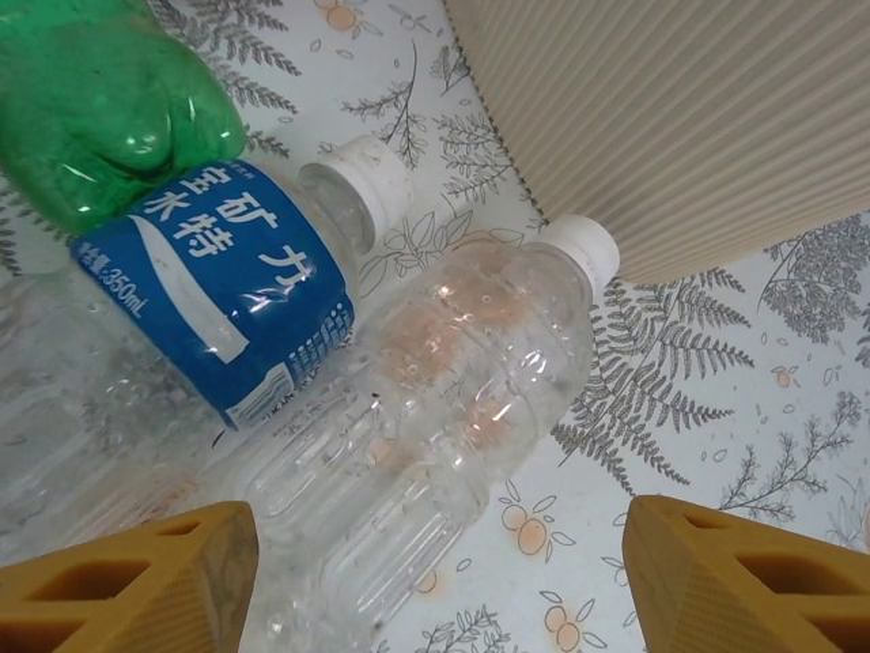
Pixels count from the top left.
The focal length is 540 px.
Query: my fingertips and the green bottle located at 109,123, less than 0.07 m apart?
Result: Nope.
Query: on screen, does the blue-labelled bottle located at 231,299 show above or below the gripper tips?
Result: Above.
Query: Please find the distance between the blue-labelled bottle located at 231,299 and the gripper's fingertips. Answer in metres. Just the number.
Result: 0.068
